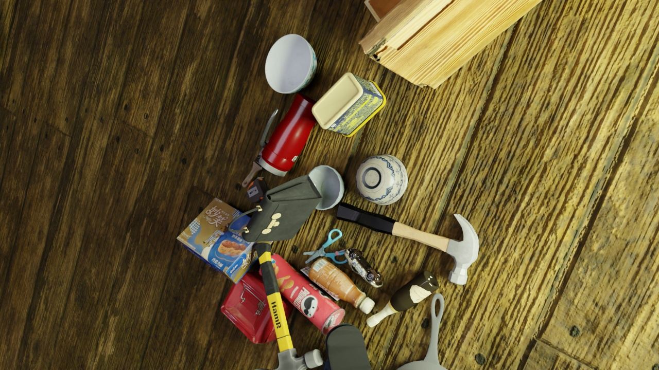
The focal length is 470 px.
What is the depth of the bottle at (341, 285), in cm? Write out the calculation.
Edges: (311, 264), (372, 310)
Real span parallel to the image plane ≈ 17.3 cm
Span in pixels = √((372 - 311)² + (310 - 264)²) = 76 px
Distance = focal length × real span / span in pixels = 470 × 17.3 / 76 = 107.0 cm
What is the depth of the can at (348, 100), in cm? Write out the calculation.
Edges: (372, 81), (324, 129)
Real span parallel to the image plane ≈ 15.3 cm
Span in pixels = √((372 - 324)² + (129 - 81)²) = 68 px
Distance = focal length × real span / span in pixels = 470 × 15.3 / 68 = 105.8 cm
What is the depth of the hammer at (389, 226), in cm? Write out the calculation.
Edges: (338, 204), (467, 277)
Real span parallel to the image plane ≈ 31.8 cm
Span in pixels = √((467 - 338)² + (277 - 204)²) = 148 px
Distance = focal length × real span / span in pixels = 470 × 31.8 / 148 = 101.0 cm
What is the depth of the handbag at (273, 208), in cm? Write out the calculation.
Edges: (309, 176), (245, 240)
Real span parallel to the image plane ≈ 21.0 cm
Span in pixels = √((309 - 245)² + (240 - 176)²) = 91 px
Distance = focal length × real span / span in pixels = 470 × 21.0 / 91 = 108.5 cm
